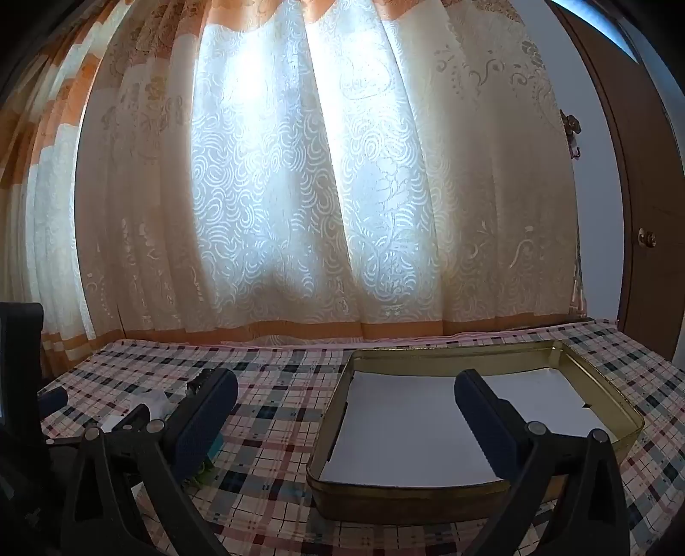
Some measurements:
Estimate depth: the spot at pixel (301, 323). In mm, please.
467 mm.
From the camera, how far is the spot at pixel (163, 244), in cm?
42.6 cm.
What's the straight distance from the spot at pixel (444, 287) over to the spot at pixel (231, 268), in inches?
14.8 in.
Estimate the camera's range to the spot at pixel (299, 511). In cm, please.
14.7 cm.
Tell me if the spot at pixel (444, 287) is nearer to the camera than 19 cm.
No.
